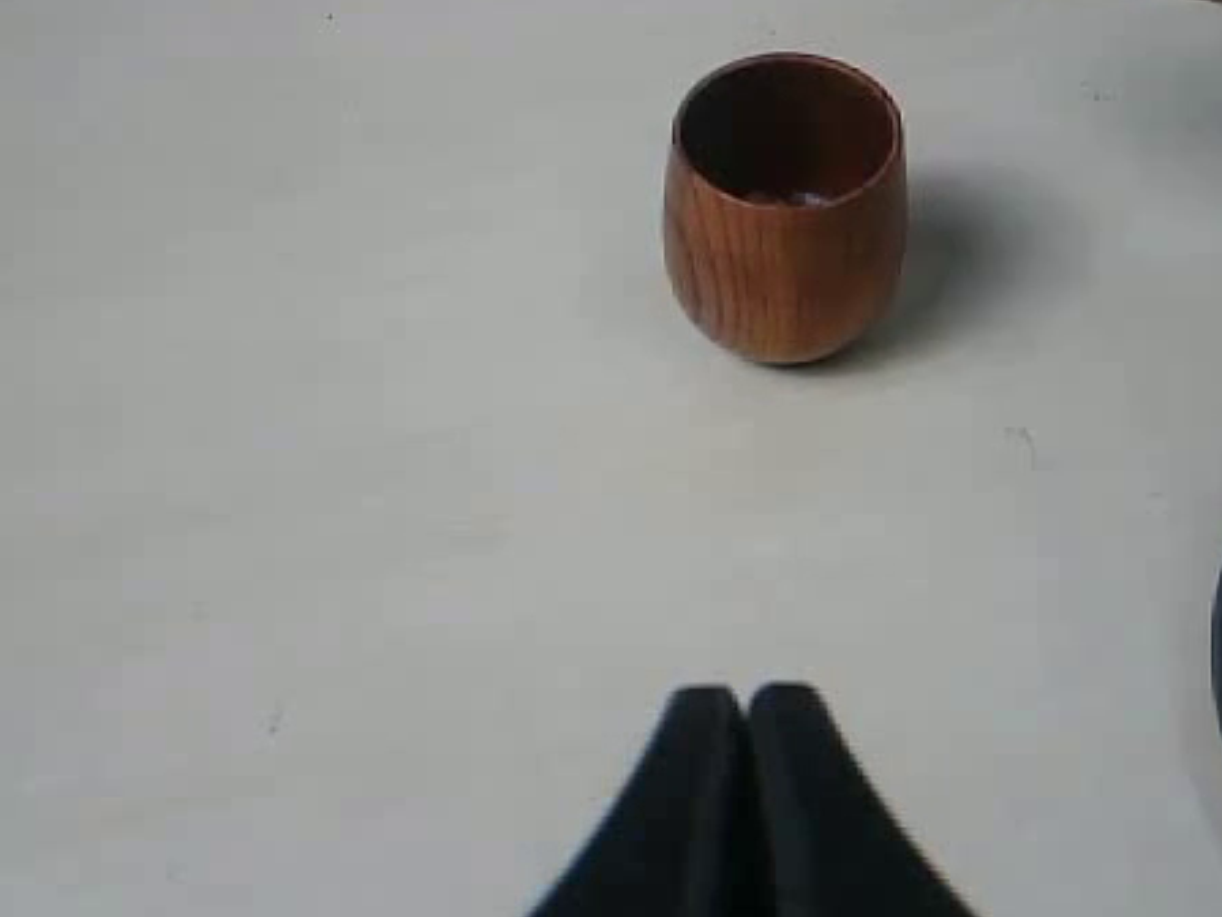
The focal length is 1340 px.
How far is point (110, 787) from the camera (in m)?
0.35
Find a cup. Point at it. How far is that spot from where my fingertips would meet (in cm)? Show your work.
Where the fingertips would meet: pixel (746, 789), depth ≈ 12.0 cm
Cup: pixel (782, 172), depth ≈ 42.8 cm
Ahead = object depth - fingertip depth = 42.8 - 12.0 = 30.8 cm
Right of the fingertips ≈ 1.6 cm
Down from the fingertips ≈ -11.5 cm
Total distance = √(ahead² + right² + down²) = √(30.8² + 1.6² + (-11.5)²) = 32.9 cm
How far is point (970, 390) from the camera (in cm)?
42.6
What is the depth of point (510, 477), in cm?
40.5
